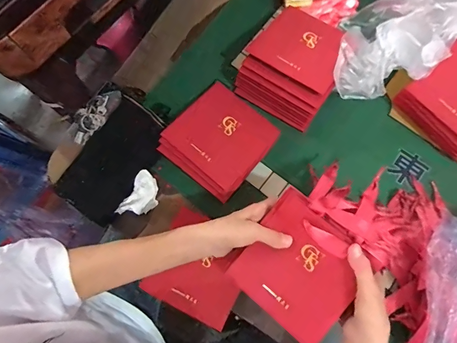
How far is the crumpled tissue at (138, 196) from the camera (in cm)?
55.0
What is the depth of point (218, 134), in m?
0.54
